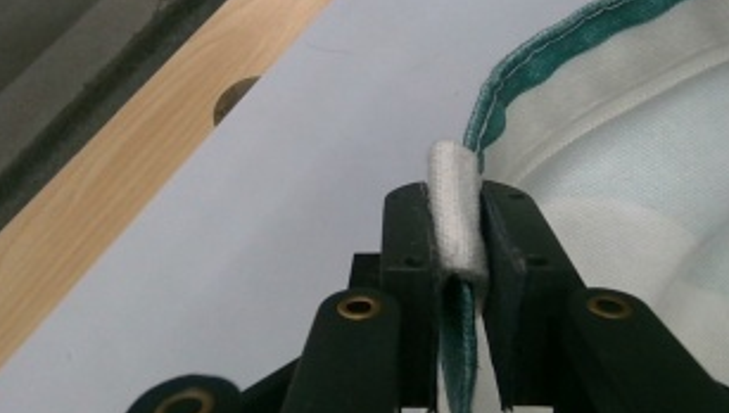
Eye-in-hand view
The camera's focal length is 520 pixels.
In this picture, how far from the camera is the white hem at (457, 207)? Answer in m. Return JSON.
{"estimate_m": 0.10}
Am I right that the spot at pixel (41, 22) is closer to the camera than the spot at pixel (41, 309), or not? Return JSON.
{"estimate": false}
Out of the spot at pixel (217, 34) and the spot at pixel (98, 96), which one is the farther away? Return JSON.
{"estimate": "spot at pixel (98, 96)"}
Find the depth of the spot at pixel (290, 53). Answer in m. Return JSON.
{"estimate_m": 0.33}
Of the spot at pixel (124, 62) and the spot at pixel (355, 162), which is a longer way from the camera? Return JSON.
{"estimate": "spot at pixel (124, 62)"}
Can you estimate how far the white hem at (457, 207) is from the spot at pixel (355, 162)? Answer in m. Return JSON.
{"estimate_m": 0.18}
